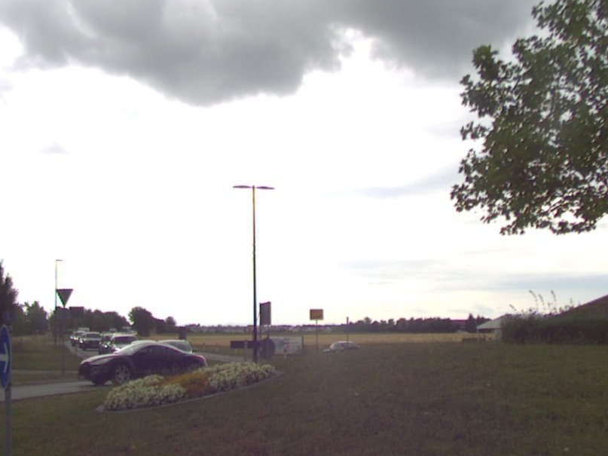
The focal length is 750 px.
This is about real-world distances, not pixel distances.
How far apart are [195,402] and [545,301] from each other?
7.96 metres

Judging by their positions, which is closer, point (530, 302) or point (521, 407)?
point (521, 407)

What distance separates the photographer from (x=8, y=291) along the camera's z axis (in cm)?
6033

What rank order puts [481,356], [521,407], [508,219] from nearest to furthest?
[521,407] → [481,356] → [508,219]

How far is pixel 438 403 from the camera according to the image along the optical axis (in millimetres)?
7249

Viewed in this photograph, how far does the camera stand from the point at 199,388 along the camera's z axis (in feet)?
29.1

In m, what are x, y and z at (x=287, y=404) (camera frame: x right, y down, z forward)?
(-0.18, 1.82, 7.86)

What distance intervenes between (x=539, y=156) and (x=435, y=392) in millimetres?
6735

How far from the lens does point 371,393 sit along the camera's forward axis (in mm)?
7883

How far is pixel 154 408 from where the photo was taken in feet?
28.3

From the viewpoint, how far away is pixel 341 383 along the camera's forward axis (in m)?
8.74

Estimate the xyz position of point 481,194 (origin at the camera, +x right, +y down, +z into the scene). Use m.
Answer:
(3.51, -0.62, 15.29)

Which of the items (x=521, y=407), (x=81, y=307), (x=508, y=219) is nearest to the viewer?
(x=521, y=407)

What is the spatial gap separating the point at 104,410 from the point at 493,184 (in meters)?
7.71

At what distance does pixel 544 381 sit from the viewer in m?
7.66

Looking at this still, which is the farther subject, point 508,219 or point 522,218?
point 508,219

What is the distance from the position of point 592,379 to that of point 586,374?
285 millimetres

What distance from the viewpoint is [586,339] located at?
1161 cm

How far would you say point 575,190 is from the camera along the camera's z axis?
45.7 ft

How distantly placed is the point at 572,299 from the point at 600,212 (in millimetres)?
1608

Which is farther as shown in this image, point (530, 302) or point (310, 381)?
point (530, 302)

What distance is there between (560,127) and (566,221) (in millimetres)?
1780

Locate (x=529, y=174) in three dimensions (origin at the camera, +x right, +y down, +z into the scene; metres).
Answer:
(3.81, -0.85, 13.19)
